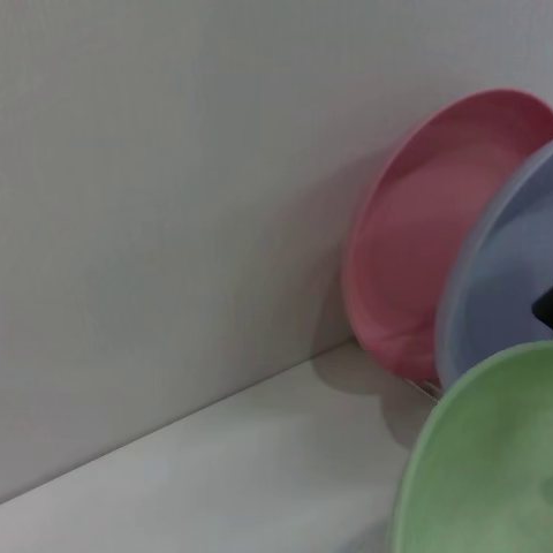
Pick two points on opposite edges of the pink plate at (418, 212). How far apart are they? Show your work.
Actual size ≈ 17.7 cm
Edge pixels: (366, 349), (502, 90)
Apparent size = sqrt((502 - 366)^2 + (349 - 90)^2) = 293 px
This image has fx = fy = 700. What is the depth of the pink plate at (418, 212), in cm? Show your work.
Distance = focal length * actual size / apparent size = 700 * 17.7 / 293 = 42.3 cm
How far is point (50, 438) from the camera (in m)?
0.474
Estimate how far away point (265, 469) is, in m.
0.474
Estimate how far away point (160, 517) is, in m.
0.452
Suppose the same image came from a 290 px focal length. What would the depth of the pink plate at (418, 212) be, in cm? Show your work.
Distance = focal length * actual size / apparent size = 290 * 17.7 / 293 = 17.5 cm
